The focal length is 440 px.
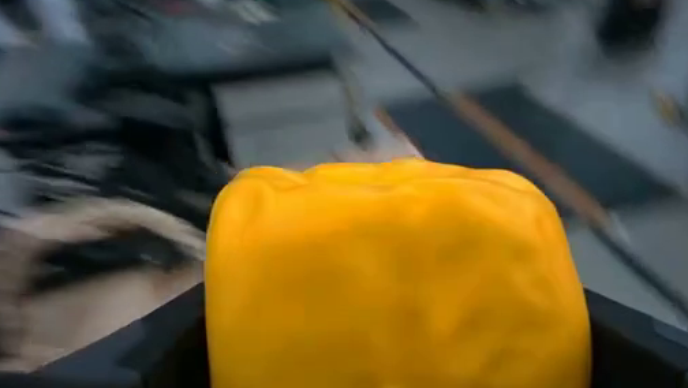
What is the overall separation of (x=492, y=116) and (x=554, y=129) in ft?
1.192

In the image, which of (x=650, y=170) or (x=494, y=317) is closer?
(x=494, y=317)

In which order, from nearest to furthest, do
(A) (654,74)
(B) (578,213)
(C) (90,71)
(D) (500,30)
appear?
(C) (90,71)
(B) (578,213)
(A) (654,74)
(D) (500,30)

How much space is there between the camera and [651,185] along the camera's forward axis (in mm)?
2092

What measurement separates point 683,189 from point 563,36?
2.241m

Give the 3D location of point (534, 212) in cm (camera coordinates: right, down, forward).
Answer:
(3.4, 0.3, 8.0)

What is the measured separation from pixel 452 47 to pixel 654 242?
7.875 feet

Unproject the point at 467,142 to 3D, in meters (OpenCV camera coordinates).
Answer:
(0.695, -0.286, 2.496)

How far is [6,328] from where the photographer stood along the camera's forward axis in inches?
19.13

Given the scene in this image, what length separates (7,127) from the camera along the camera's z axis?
0.828 metres

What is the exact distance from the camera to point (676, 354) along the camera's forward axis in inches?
2.43

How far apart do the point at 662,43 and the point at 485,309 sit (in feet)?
14.020

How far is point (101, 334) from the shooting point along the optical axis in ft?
1.728

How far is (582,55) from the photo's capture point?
3.468m

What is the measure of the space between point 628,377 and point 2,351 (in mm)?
624

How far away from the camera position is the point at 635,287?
1603mm

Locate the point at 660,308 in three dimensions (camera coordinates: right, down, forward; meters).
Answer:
(1.108, 0.400, 1.526)

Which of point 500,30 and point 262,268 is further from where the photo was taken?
point 500,30

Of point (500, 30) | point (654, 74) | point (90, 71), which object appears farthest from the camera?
point (500, 30)

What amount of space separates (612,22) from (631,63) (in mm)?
382

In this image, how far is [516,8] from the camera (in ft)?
14.672

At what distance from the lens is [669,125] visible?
2.533 metres

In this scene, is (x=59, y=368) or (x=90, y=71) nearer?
(x=59, y=368)
